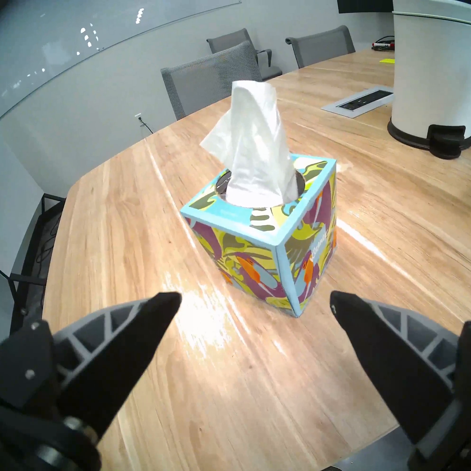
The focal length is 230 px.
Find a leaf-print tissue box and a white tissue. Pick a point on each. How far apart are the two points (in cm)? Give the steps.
Leaf-print tissue box: at (260, 257), depth ≈ 18.3 cm
White tissue: at (255, 148), depth ≈ 17.4 cm
Difference across the image ≈ 8.4 cm
Depth difference = 18.3 - 17.4 = 0.9 cm
Distance = √(difference across the image² + depth difference²) = √(8.4² + 0.9²) = 8.4 cm
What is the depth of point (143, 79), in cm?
204.3
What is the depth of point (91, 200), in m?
0.592
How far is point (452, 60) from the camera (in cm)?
26.6
